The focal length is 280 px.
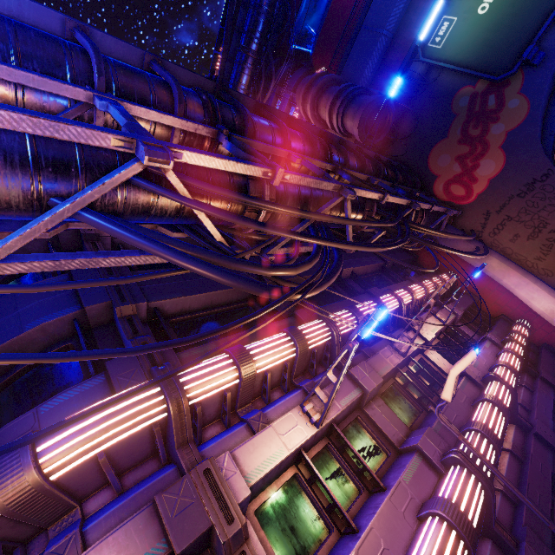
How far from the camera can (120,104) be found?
492 centimetres

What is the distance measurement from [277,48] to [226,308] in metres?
44.6

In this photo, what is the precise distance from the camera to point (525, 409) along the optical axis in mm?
10523

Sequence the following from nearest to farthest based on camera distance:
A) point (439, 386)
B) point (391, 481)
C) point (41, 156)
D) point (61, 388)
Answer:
1. point (41, 156)
2. point (61, 388)
3. point (391, 481)
4. point (439, 386)

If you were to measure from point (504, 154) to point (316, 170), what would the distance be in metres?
13.9

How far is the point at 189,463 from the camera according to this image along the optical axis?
470 centimetres

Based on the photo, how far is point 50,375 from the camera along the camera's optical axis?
5.75 m

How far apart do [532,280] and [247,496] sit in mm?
15652

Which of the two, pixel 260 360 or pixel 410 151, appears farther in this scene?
pixel 410 151

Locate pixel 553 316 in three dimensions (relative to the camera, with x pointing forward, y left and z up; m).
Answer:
(11.99, -11.94, -1.71)

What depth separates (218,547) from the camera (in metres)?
3.89

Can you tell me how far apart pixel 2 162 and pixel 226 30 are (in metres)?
7.16

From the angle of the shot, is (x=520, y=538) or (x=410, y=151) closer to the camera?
(x=520, y=538)

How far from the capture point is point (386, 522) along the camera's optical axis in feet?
16.9

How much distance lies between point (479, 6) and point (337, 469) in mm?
22497

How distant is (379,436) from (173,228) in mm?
7298

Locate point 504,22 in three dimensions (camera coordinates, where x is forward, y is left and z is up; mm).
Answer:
(14078, -11504, 12956)

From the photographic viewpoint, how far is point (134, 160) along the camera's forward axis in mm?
3705

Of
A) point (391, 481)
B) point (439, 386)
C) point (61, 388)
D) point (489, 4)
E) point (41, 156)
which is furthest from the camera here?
point (489, 4)

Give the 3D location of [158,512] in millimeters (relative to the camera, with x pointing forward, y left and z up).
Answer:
(3918, 1684, -3312)

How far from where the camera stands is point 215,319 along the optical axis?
855 centimetres

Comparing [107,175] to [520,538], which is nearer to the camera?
[107,175]

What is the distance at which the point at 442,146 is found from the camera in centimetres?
1709
